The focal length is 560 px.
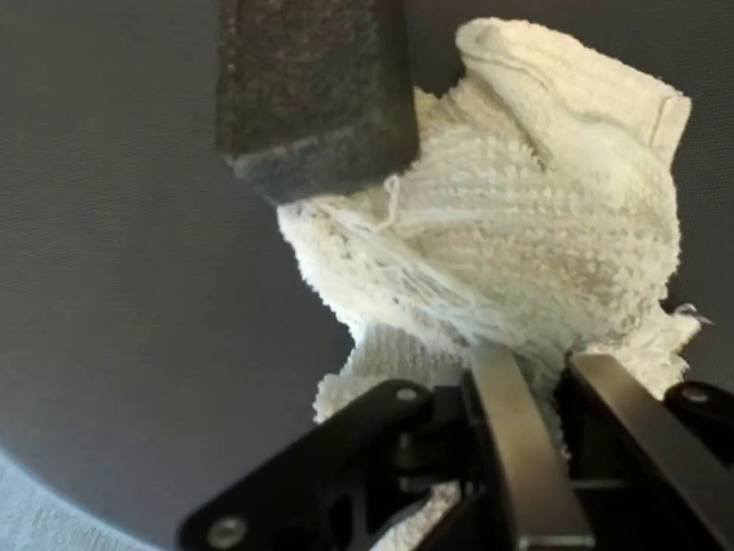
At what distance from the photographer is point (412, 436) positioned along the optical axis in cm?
11.6

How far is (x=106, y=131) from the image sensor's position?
0.253m

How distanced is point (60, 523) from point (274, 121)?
152.4 cm

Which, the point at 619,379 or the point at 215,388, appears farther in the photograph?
the point at 215,388

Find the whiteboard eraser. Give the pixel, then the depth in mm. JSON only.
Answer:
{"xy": [316, 100], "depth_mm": 154}

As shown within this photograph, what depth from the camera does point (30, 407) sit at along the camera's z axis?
0.312 metres

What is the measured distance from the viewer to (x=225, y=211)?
262mm

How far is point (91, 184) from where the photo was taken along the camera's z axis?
262 mm

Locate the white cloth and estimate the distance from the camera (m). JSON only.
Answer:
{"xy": [545, 223], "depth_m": 0.160}

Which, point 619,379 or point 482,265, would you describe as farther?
point 482,265

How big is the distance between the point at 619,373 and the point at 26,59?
259mm

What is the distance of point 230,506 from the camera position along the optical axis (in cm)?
8.7

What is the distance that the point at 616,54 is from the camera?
220mm

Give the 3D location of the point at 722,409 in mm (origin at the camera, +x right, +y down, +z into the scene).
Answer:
(74, 28, 111)

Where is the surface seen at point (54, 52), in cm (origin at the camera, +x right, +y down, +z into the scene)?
(-12.9, -9.2, 24.4)

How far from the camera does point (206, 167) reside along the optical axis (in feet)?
0.835

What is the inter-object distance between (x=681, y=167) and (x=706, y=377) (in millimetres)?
107

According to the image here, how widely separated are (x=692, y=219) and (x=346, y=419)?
205mm

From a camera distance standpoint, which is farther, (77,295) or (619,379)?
(77,295)
